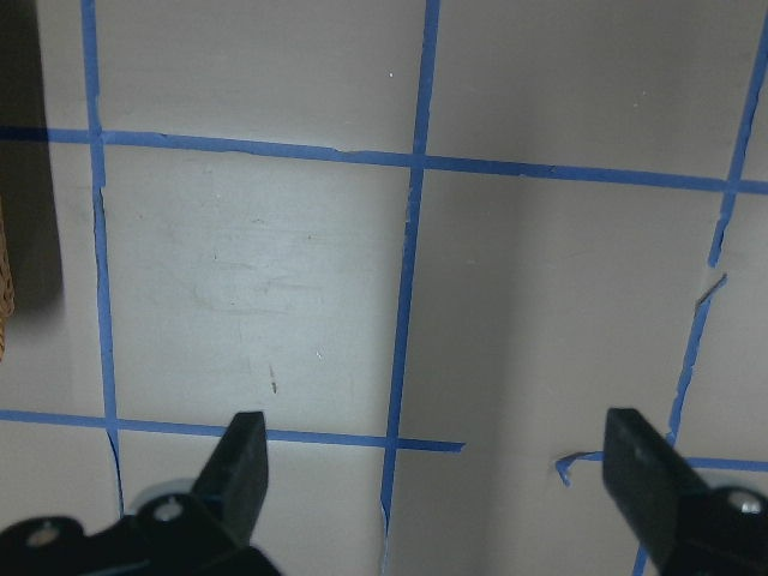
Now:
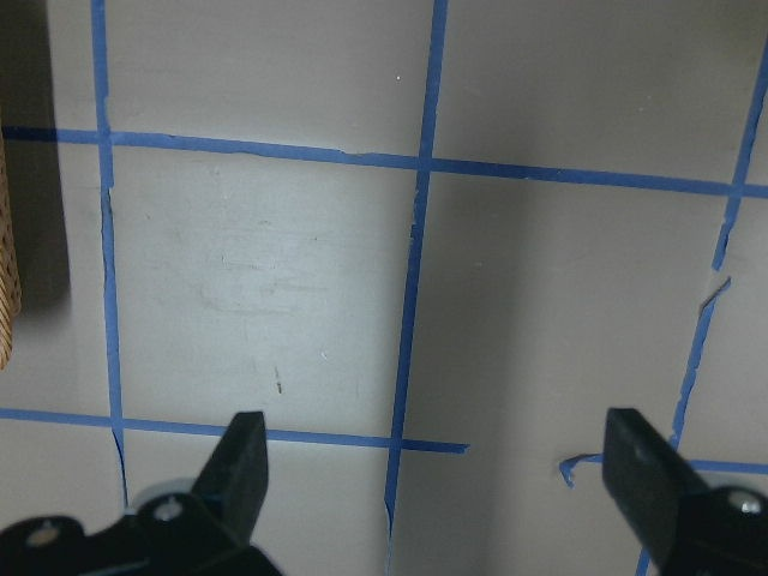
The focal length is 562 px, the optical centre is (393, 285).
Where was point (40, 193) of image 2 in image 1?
[31, 193]
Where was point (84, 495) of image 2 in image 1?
[79, 496]
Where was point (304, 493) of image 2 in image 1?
[299, 493]
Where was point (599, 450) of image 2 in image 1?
[597, 449]
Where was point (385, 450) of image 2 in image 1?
[381, 449]
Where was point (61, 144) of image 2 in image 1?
[53, 144]
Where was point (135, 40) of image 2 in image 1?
[125, 38]
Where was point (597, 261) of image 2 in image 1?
[592, 258]
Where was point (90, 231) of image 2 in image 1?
[82, 230]
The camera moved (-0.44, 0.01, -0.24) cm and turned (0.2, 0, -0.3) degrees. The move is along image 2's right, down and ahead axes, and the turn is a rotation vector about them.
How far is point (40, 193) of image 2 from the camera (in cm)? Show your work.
Same point in image 1: (31, 193)
Lens distortion: small
Corrected for the turn = (31, 193) rotated by (-0.2, 0, 0.3) degrees = (32, 193)
Parallax in x = 32 − 40 = -8 px, too small to triangulate
Estimated depth ≈ 43.2 cm
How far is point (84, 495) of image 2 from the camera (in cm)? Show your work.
Same point in image 1: (79, 496)
Lens distortion: small
Corrected for the turn = (79, 496) rotated by (-0.2, 0, 0.3) degrees = (77, 497)
Parallax in x = 77 − 84 = -7 px, too small to triangulate
Estimated depth ≈ 50.3 cm
